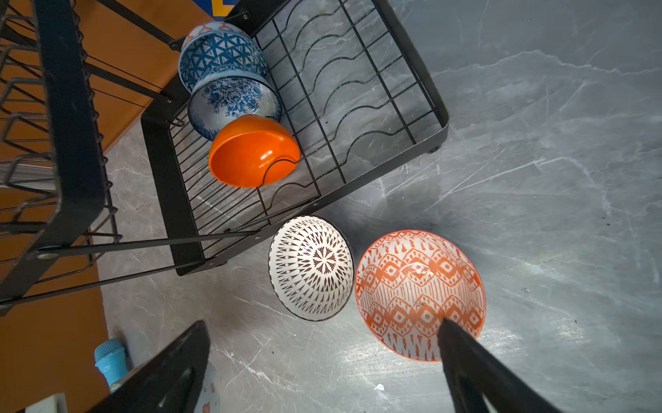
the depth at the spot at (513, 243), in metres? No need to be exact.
The spot at (513, 243) sits about 0.24 m away.
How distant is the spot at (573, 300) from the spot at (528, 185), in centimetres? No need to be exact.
Estimated: 11 cm.
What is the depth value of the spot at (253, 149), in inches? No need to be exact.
Its depth is about 12 in.
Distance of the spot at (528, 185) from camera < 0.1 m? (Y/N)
N
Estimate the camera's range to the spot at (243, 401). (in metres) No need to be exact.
Approximately 0.38 m.
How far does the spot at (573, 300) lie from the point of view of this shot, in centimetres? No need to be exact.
Estimated at 22 cm.
